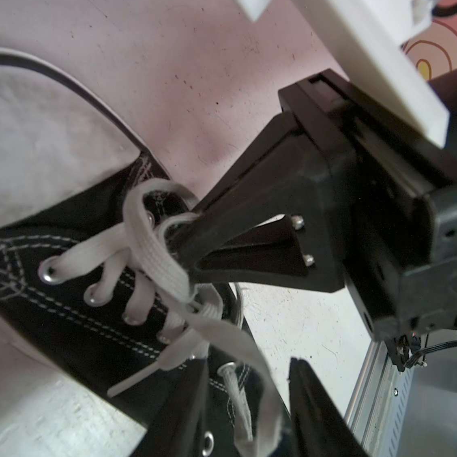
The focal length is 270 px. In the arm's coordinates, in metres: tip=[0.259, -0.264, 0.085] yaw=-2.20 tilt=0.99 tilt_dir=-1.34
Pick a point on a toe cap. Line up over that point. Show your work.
Toe cap: pixel (16, 129)
Going straight down, the gripper lands at: (151, 345)
Gap right in the image ≈ -0.070 m
Gap up in the image ≈ 0.075 m
Image right, in the arm's axes = (cos(yaw), sin(yaw)) = (cos(-2.20), sin(-2.20)) = (-0.589, -0.808)
Image up, in the arm's axes = (-sin(yaw), cos(yaw)) = (0.808, -0.589)
Move = gap right * image right + gap up * image up = -0.070 * (-0.589, -0.808) + 0.075 * (0.808, -0.589) = (0.102, 0.012) m
Target = tip + move = (0.259, -0.264) + (0.102, 0.012) = (0.361, -0.252) m
Distance to move = sqrt(0.102^2 + 0.012^2) = 0.103 m
Lined up already (within 0.02 m)? 0.103 >= 0.02, so no
